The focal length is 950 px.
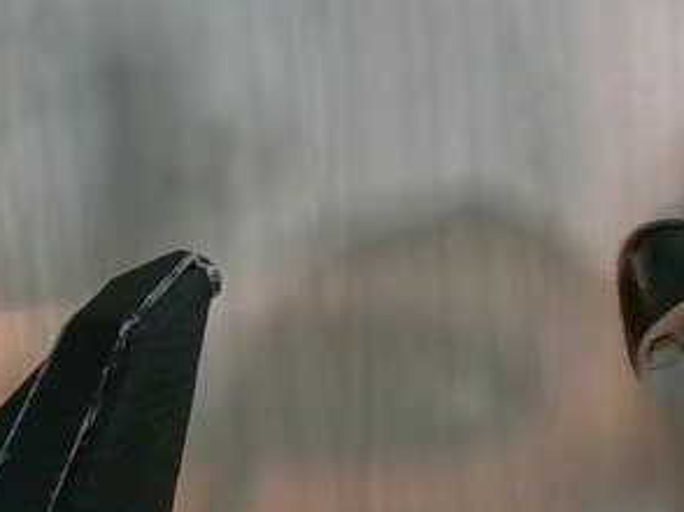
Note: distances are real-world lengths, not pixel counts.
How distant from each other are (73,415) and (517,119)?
541 mm

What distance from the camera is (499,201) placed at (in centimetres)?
61.1

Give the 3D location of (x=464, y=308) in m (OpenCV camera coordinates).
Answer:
(0.083, 0.034, 0.636)

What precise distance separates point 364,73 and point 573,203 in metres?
0.161

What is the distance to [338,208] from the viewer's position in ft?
2.099

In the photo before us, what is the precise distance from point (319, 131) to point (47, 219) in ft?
0.709

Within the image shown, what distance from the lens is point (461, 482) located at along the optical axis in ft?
2.196

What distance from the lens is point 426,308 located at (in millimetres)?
641

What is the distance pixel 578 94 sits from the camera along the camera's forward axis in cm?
58.2

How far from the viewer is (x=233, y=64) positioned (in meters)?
0.634

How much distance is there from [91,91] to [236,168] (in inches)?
4.63

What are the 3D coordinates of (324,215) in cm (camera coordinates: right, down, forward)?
(-1.1, -2.9, 64.3)

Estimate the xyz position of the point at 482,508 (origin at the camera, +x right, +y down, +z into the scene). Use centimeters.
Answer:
(10.0, 17.5, 67.1)

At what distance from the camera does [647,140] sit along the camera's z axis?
22.74 inches

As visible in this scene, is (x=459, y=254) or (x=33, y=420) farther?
(x=459, y=254)

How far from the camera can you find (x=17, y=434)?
0.078 meters

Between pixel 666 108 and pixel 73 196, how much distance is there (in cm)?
41.6

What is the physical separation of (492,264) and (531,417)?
111 millimetres

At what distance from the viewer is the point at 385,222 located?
634 mm
